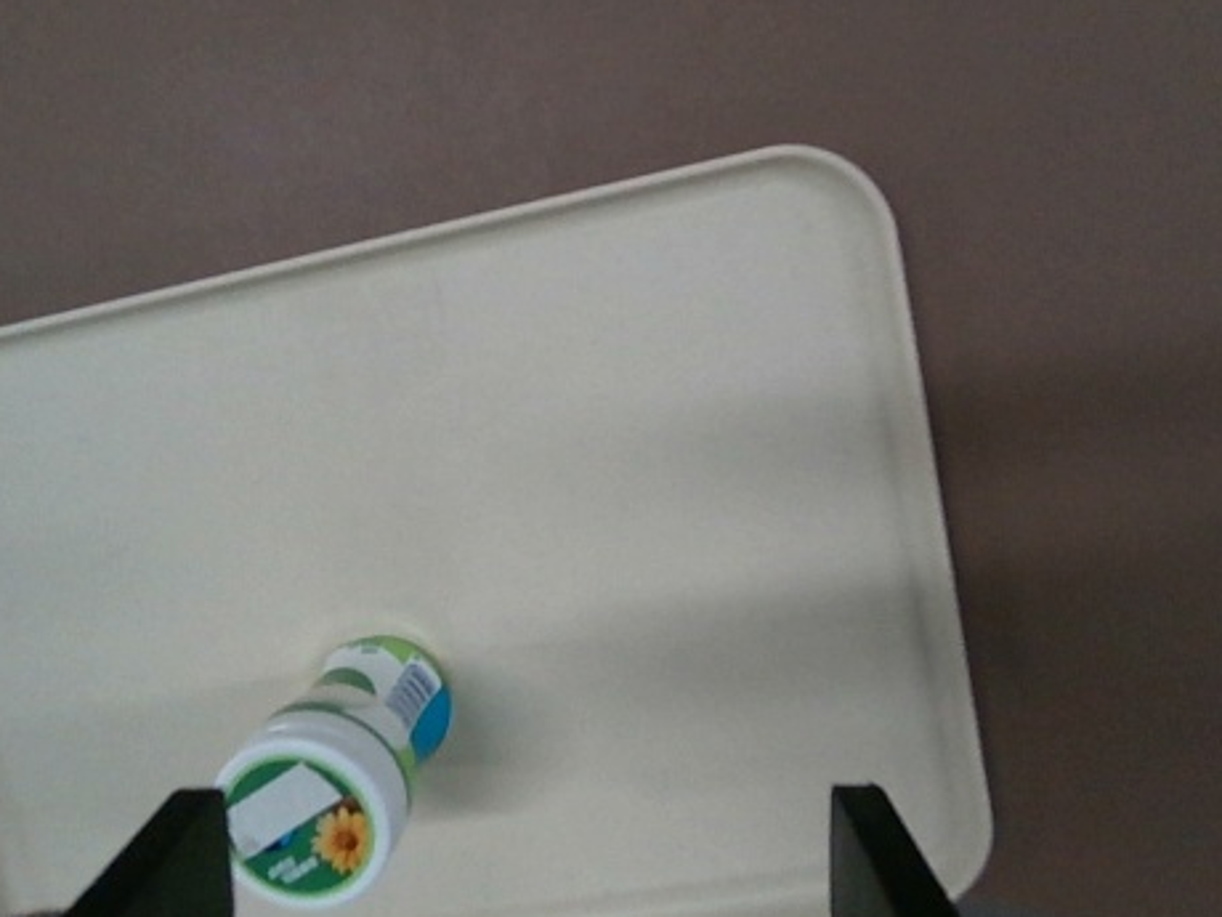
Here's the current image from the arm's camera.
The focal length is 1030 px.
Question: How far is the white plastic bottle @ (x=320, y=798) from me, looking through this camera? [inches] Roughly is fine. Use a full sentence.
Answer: Looking through the camera, the white plastic bottle @ (x=320, y=798) is about 11 inches away.

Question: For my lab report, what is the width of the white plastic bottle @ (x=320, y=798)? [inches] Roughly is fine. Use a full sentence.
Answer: A grasp on the white plastic bottle @ (x=320, y=798) requires a jaw opening of about 2 inches.

